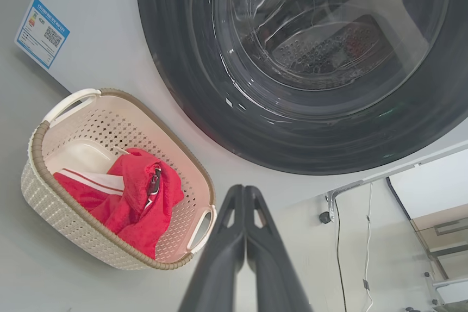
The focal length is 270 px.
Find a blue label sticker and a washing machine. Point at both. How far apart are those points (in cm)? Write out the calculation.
Blue label sticker: at (42, 35), depth ≈ 42.4 cm
Washing machine: at (328, 68), depth ≈ 41.3 cm
Difference across the image ≈ 46.6 cm
Depth difference = 42.4 - 41.3 = 1.1 cm
Distance = √(difference across the image² + depth difference²) = √(46.6² + 1.1²) = 46.6 cm
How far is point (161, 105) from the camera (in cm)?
46.6
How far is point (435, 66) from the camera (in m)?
0.331
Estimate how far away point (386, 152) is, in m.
0.374
